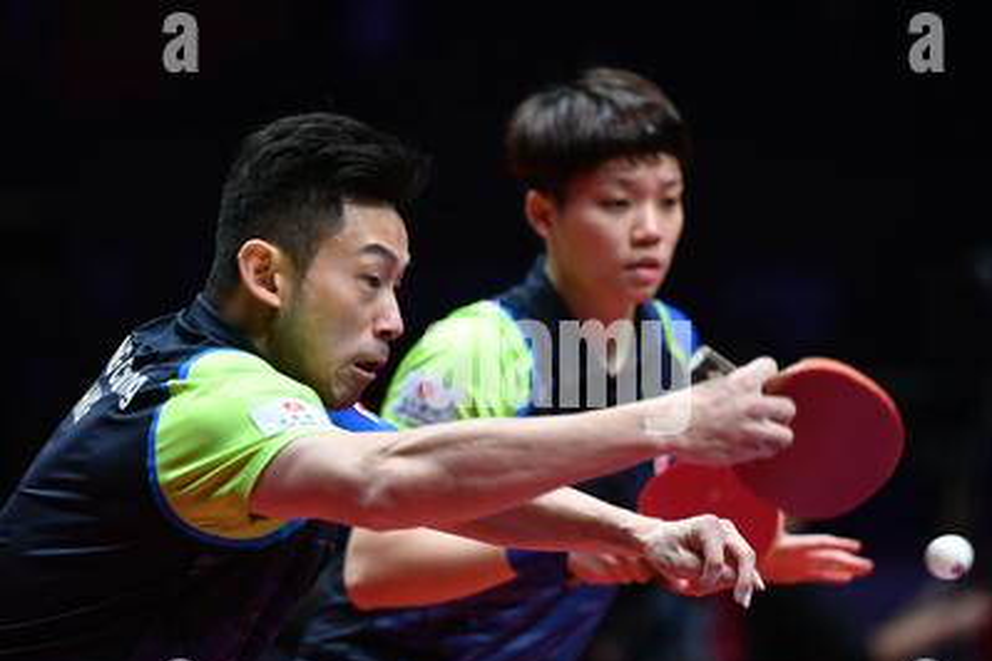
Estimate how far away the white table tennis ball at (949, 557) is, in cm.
708.2
